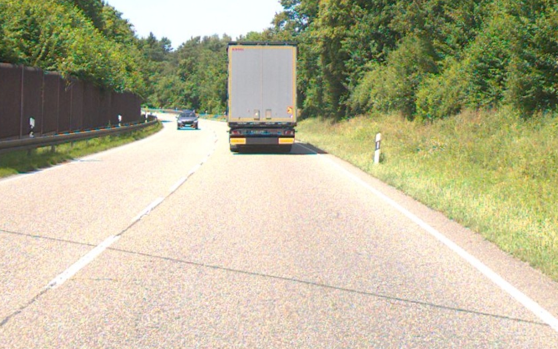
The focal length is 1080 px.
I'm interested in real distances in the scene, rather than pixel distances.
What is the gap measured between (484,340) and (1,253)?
6466 millimetres

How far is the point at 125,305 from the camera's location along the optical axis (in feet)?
28.5

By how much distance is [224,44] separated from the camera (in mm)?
38741

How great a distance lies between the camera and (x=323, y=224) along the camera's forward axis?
1506cm

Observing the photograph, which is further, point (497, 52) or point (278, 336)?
point (497, 52)

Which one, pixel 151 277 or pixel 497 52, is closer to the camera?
pixel 151 277

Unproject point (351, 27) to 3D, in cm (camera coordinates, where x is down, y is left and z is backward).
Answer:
(-961, -501, -7377)

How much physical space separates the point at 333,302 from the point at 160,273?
7.60 feet

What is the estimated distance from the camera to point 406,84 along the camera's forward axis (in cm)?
5418

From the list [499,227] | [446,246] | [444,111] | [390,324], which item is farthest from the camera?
[444,111]

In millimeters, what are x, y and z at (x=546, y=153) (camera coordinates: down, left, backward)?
(-479, -6513, -26083)

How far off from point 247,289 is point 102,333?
2066 mm

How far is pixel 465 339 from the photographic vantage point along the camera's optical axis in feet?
24.3

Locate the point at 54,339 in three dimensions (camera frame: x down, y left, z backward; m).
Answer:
(1.06, 1.52, -7.43)

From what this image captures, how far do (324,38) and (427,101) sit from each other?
2909 centimetres

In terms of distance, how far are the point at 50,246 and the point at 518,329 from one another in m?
6.46

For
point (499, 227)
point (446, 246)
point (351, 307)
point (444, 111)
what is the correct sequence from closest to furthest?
point (351, 307)
point (446, 246)
point (499, 227)
point (444, 111)

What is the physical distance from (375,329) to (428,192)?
11825 mm

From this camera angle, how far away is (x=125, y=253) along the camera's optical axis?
11.9m

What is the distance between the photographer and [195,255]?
11.7 meters

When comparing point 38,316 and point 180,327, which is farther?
point 38,316

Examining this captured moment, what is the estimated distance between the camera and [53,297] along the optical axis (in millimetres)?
9178

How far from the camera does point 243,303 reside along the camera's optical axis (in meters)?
8.80
